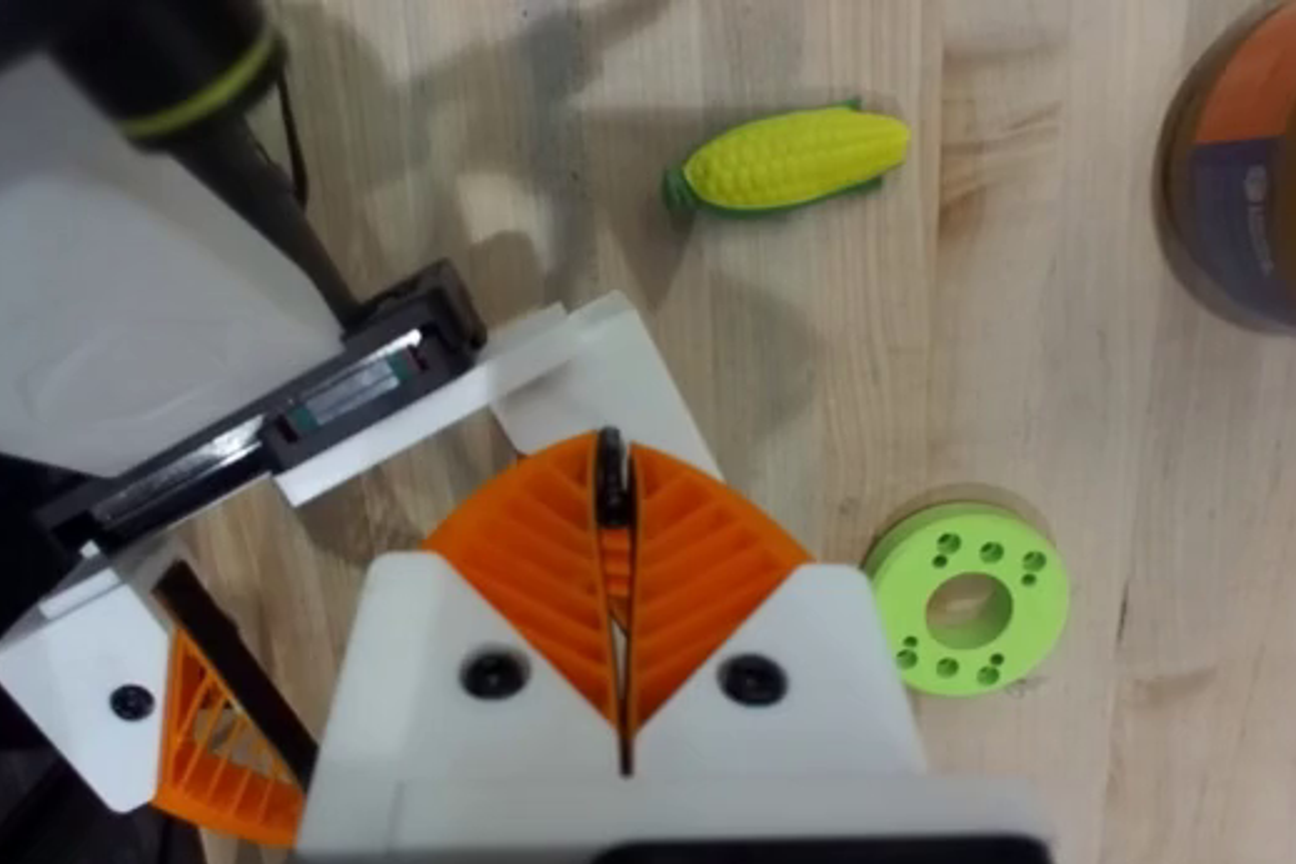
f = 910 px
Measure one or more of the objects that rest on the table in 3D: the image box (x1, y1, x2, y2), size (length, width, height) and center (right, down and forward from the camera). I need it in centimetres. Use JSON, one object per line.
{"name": "yellow toy corn", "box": [664, 102, 909, 217], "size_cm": [8.9, 3.2, 3.4], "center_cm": [4.9, -10.1, 34.4]}

